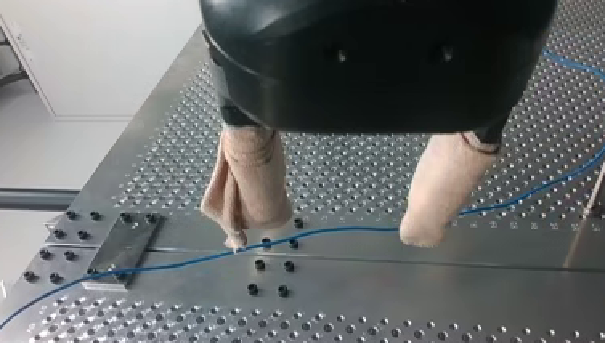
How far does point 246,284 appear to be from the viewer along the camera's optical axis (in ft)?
1.584

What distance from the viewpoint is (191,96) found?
768 mm

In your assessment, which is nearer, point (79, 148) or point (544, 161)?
point (544, 161)

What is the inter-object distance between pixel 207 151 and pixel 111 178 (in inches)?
4.91

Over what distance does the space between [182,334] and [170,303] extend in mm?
38

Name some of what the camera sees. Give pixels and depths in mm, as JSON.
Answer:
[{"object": "table", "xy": [395, 316], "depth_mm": 435}]

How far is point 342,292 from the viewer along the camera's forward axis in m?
0.461

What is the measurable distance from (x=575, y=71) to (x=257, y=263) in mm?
549

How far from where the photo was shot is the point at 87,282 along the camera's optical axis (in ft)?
1.653

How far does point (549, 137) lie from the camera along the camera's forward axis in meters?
0.601

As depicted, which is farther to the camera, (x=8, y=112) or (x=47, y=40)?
(x=8, y=112)

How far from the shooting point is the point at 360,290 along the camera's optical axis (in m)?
0.460

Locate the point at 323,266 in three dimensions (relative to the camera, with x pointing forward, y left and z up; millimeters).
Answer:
(487, -21, -96)

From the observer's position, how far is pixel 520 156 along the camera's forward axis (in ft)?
1.899

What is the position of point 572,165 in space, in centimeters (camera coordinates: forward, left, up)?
(55.6, -31.3, 0.7)

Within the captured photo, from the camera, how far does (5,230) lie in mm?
1670

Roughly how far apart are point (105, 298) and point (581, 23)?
83.4cm

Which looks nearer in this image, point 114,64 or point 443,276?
point 443,276
